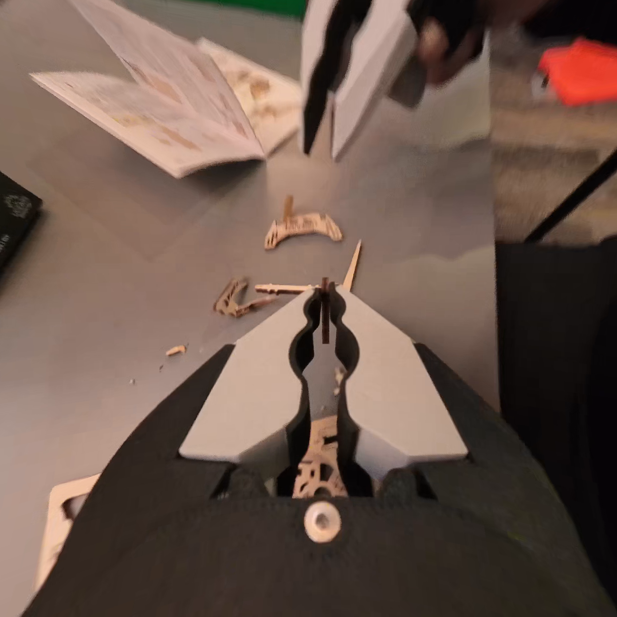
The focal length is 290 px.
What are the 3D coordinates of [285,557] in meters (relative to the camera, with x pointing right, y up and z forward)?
(-0.003, -0.038, 0.044)

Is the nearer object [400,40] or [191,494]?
[191,494]

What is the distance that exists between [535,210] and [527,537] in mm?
1321

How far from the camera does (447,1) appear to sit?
0.479 feet

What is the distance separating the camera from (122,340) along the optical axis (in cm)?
20.3

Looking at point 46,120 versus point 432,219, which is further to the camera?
point 46,120

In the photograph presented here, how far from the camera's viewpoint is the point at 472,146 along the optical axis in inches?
9.83

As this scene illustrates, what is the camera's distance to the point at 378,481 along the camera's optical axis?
7.0 centimetres

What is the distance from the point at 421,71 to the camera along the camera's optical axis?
0.557ft

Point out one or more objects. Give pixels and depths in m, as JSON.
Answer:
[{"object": "wooden pin", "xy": [283, 289], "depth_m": 0.202}, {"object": "grey table", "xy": [88, 309], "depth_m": 0.215}, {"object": "pointed stick", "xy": [354, 267], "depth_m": 0.208}]

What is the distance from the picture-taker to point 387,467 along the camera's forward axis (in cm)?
6.4

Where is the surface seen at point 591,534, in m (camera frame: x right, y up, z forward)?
(0.146, -0.116, 0.137)

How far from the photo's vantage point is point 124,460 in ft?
0.209

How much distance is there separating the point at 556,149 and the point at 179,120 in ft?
4.886

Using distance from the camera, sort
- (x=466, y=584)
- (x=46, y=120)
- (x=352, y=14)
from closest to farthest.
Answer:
(x=466, y=584), (x=352, y=14), (x=46, y=120)

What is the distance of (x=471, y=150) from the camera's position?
24.8cm

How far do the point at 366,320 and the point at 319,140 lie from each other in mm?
221

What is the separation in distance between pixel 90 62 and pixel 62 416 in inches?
14.12
